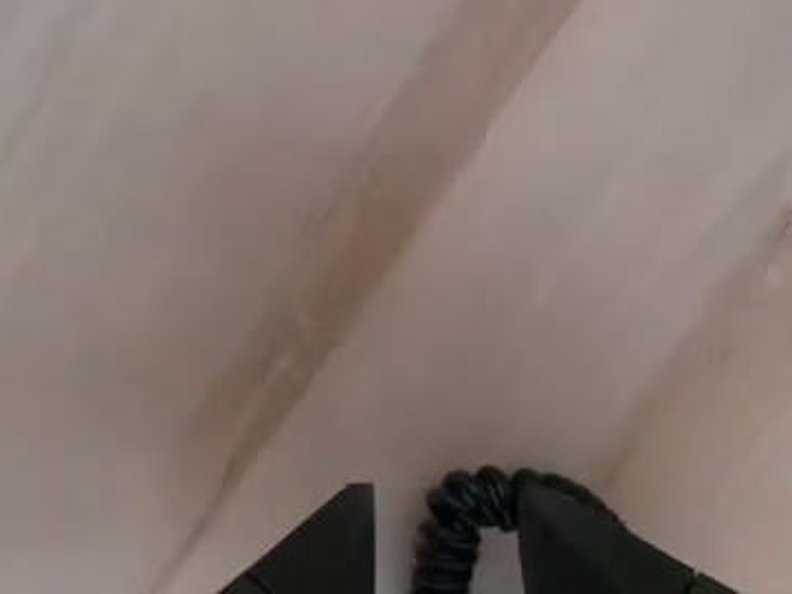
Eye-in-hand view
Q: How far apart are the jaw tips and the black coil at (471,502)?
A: Estimated at 0.4 cm.
